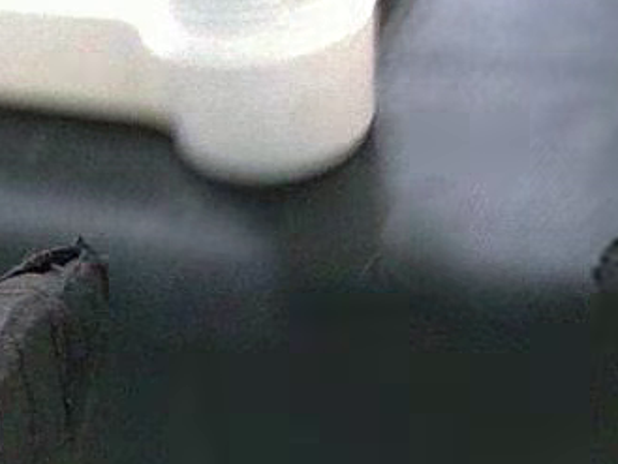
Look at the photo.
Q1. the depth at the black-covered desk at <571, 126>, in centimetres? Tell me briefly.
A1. From the viewpoint of this photo, the black-covered desk at <571, 126> is 21.2 centimetres away.

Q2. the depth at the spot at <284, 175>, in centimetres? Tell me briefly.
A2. From the viewpoint of this photo, the spot at <284, 175> is 19.8 centimetres away.

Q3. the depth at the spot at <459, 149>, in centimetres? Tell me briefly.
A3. From the viewpoint of this photo, the spot at <459, 149> is 20.7 centimetres away.

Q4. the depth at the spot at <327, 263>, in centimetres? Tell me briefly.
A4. From the viewpoint of this photo, the spot at <327, 263> is 17.6 centimetres away.

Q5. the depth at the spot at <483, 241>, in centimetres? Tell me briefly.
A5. From the viewpoint of this photo, the spot at <483, 241> is 18.0 centimetres away.

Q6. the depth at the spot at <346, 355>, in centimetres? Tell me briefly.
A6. From the viewpoint of this photo, the spot at <346, 355> is 18.1 centimetres away.

